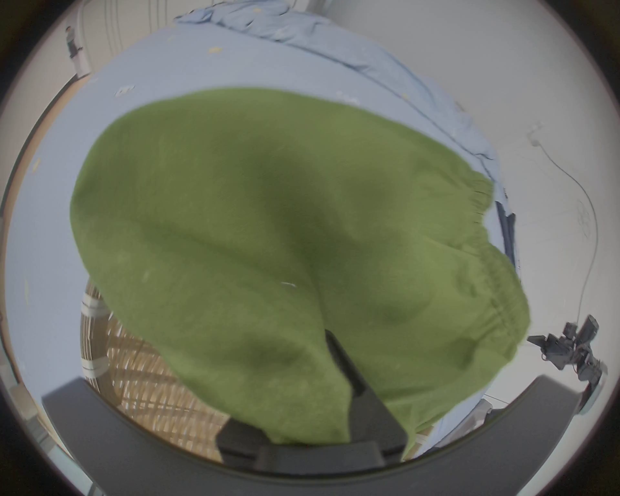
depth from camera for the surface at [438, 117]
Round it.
Somewhere near 0.36 m.
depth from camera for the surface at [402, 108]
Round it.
Somewhere near 0.29 m.
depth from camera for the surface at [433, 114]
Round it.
Somewhere near 0.36 m.
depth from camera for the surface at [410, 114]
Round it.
Somewhere near 0.30 m.
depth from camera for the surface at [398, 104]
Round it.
Somewhere near 0.30 m.
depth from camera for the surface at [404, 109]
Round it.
Somewhere near 0.30 m.
